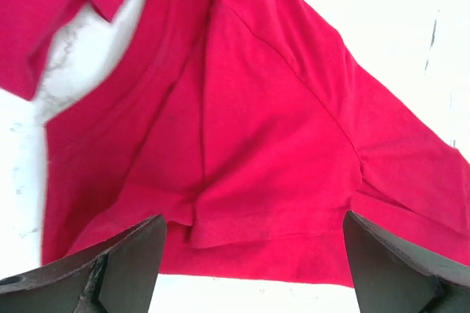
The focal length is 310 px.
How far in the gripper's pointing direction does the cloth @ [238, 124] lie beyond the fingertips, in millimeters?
Approx. 103 mm.
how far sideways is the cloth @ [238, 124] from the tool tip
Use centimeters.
Just about 1.1 cm left.
